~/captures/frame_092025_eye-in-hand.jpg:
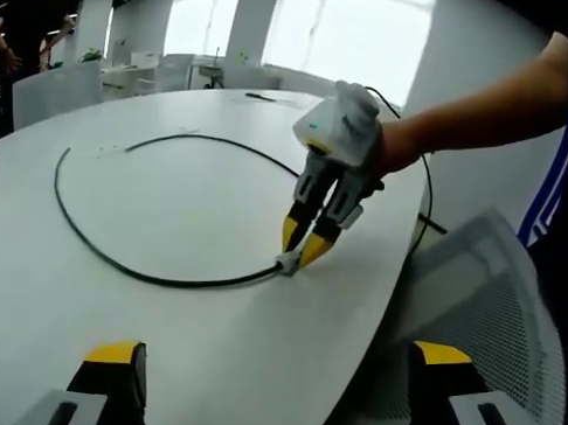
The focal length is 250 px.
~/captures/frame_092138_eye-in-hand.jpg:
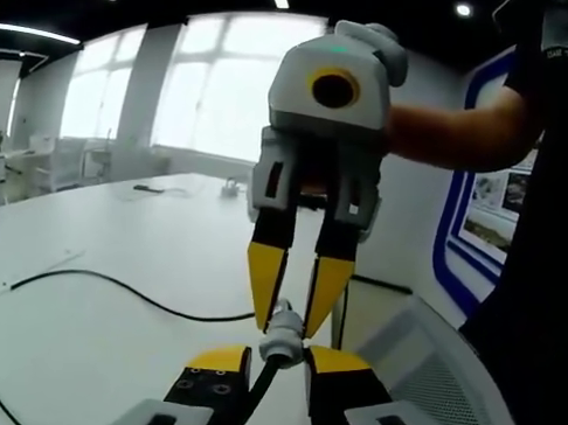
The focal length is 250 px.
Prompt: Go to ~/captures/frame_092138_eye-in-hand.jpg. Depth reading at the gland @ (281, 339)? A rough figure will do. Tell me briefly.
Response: Maybe 4 inches.

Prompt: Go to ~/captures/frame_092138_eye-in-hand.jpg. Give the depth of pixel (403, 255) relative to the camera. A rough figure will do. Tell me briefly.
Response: Pixel (403, 255) sits about 92 inches away.

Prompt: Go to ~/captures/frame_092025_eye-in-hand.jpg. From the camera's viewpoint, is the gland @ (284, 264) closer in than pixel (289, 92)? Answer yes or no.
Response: Yes

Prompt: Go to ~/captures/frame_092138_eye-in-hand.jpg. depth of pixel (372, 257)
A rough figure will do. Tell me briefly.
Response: Somewhere near 96 inches.

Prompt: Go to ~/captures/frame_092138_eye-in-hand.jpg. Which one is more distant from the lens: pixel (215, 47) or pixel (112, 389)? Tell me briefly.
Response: I'd go with pixel (215, 47).

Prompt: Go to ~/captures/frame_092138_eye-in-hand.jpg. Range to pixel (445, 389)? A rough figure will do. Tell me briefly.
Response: Around 7 inches.

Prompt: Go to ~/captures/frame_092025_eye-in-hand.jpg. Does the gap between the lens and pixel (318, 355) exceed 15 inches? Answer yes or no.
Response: No

